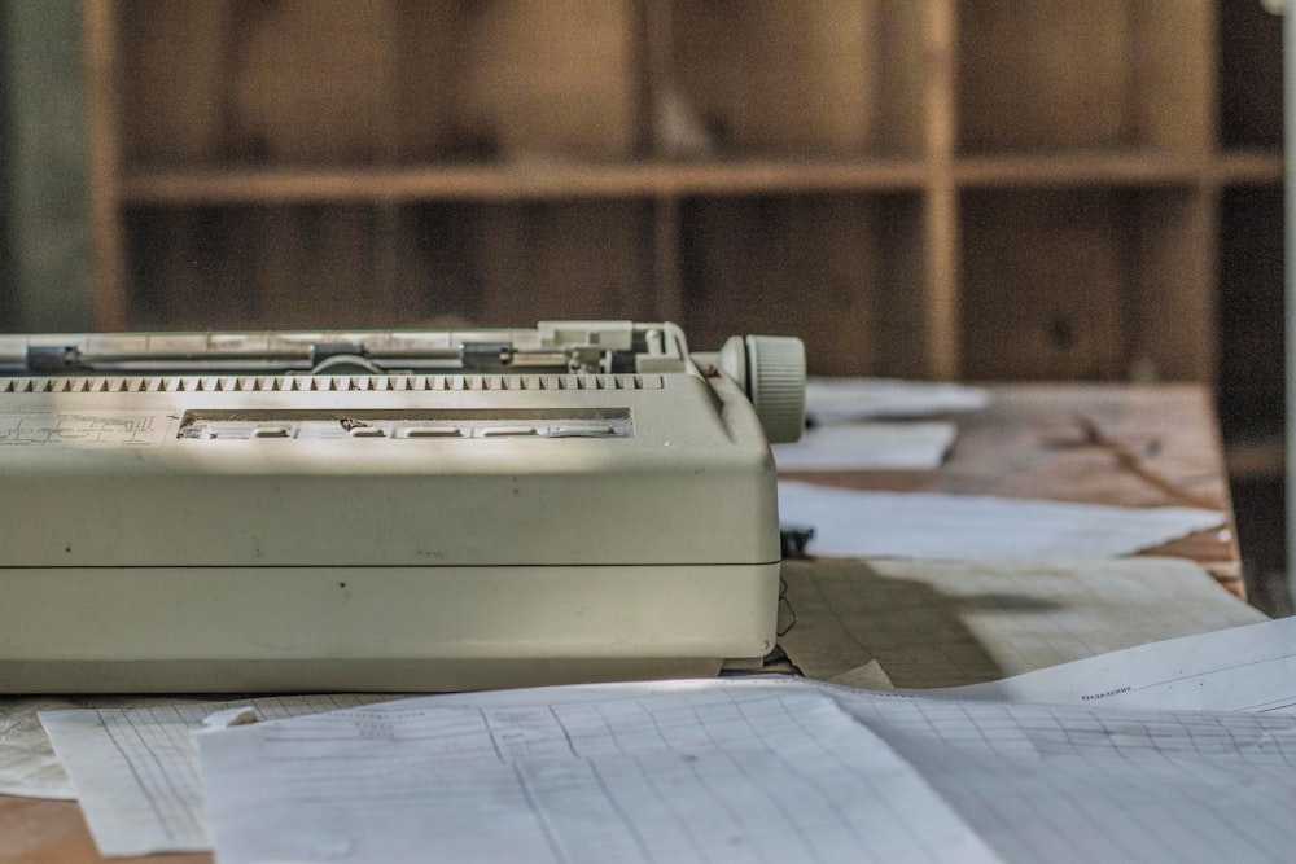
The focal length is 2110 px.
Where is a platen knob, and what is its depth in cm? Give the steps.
Position in the image: (771, 381)
Edges: (749, 336), (798, 439)
Span in pixels = sqrt((798 - 749)**2 + (439 - 336)**2) = 114 px
Physical span ~ 4.8 cm
Distance = focal length * physical span / span in pixels = 2110 * 4.8 / 114 = 88.8 cm
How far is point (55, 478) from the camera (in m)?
0.750
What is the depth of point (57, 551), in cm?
75.1
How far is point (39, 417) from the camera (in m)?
0.777
